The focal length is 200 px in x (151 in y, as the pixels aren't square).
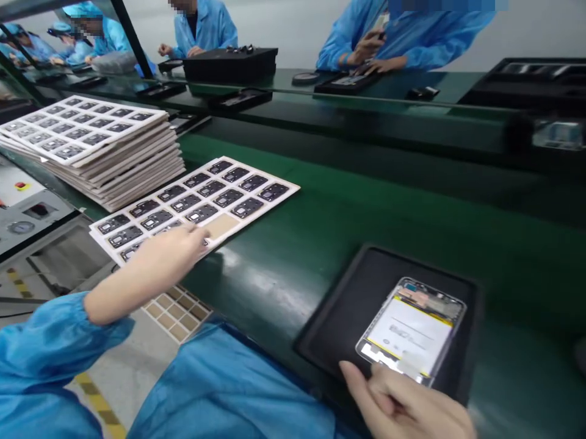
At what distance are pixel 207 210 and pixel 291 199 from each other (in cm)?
18.6

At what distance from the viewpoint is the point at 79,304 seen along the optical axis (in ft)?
0.468

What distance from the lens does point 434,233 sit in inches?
16.61

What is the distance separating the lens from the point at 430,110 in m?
0.862

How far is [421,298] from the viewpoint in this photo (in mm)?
345

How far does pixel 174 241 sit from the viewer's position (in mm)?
217

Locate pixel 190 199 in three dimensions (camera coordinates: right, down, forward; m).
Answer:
(-0.230, -0.062, 0.409)

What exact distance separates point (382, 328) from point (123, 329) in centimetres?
33.0

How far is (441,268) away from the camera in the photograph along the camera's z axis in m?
0.383

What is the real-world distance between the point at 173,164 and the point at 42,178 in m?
0.465

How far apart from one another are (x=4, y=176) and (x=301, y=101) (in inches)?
46.13

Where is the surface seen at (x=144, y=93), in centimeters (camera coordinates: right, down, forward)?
(-73.0, -86.2, 82.9)

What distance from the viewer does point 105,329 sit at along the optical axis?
0.504ft

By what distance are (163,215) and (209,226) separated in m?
0.119

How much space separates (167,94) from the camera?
35.23 inches

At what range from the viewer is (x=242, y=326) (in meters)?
0.284

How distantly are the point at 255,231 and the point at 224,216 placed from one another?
2.98 inches

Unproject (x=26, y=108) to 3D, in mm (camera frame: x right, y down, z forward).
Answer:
(-1100, -644, 513)
